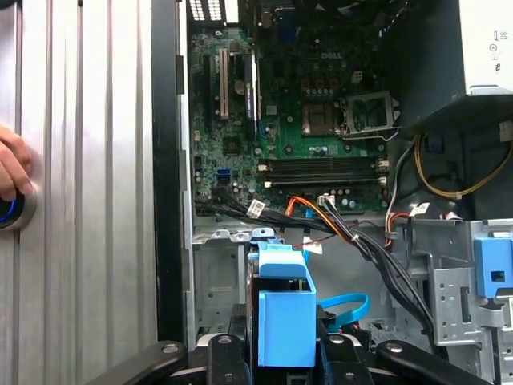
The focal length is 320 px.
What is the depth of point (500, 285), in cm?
24.7
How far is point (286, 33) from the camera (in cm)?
40.9
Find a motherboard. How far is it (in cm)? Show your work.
Pixel: (292, 111)
Edges: (284, 207), (296, 28)
Size in pixels = √((296 − 284)² + (207 − 28)²) = 179 px
Real size ≈ 23.1 cm
Depth = focal length × real size ÷ size in pixels = 320 × 23.1 ÷ 179 = 41.3 cm
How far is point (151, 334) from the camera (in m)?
0.406
